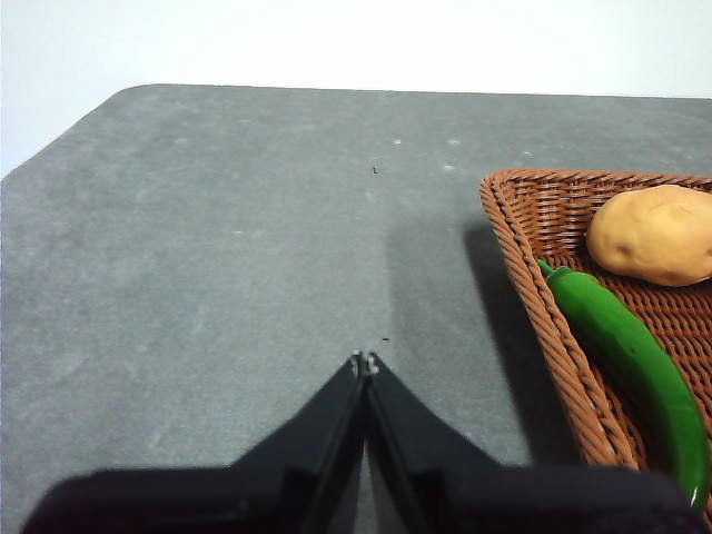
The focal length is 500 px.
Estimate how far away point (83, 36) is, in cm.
66.1
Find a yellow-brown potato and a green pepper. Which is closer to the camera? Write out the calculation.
Yellow-brown potato: pixel (649, 234), depth ≈ 30.7 cm
Green pepper: pixel (636, 362), depth ≈ 24.4 cm
Comparison: 24.4 < 30.7
Answer: green pepper
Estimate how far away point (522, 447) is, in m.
0.246
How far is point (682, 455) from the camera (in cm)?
21.2
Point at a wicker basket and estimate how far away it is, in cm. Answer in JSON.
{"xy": [540, 210], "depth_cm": 36.7}
